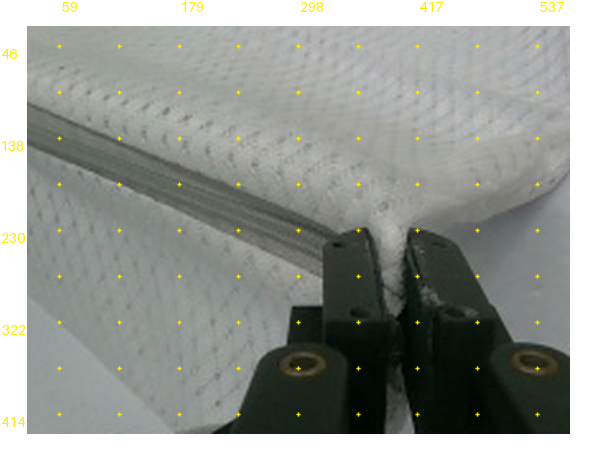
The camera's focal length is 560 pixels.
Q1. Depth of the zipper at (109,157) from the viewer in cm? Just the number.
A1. 17.9

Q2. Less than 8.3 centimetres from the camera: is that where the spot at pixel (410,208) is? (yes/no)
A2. No.

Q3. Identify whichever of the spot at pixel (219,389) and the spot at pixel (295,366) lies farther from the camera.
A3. spot at pixel (219,389)

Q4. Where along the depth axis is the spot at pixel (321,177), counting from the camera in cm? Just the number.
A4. 13.5

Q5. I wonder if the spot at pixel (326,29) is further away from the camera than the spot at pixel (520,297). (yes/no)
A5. Yes.

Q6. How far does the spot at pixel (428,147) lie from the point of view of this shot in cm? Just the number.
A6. 16.3

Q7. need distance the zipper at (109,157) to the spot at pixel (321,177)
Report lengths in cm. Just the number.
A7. 7.8

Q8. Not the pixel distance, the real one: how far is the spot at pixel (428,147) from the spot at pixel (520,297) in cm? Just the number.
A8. 5.1

